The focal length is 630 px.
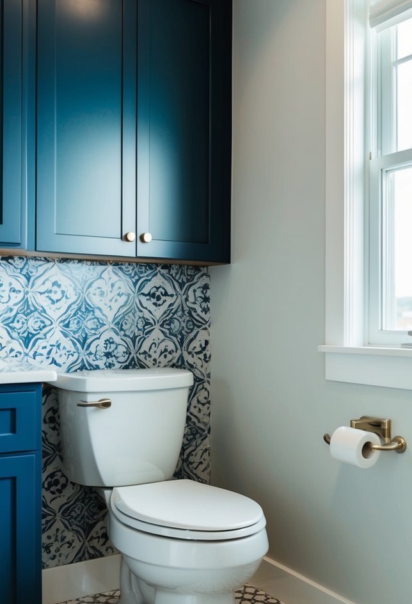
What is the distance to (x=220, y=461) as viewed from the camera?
2545 millimetres

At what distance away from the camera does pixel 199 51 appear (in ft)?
7.84

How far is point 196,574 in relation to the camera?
1.63 metres

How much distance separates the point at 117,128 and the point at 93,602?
1.64 meters

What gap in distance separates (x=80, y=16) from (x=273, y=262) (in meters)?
1.06

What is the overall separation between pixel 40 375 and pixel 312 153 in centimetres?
108

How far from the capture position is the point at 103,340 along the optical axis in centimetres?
236

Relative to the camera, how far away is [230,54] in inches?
97.4

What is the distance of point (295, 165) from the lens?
211 cm

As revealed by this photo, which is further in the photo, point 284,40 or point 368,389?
point 284,40

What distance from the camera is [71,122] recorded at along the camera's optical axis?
82.3 inches

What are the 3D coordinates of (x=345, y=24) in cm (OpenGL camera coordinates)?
(42, 84, -189)

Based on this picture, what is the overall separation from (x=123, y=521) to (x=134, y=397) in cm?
40

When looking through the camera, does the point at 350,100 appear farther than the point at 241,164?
No

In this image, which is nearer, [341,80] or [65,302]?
[341,80]

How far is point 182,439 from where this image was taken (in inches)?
87.3

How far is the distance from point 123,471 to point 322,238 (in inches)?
38.7

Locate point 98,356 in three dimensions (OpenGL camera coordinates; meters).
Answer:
(-0.40, -0.20, -2.35)

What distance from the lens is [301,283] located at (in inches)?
82.5

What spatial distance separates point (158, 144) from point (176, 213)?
0.84ft

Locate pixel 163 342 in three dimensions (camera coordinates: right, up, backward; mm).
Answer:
(-167, -159, -2496)
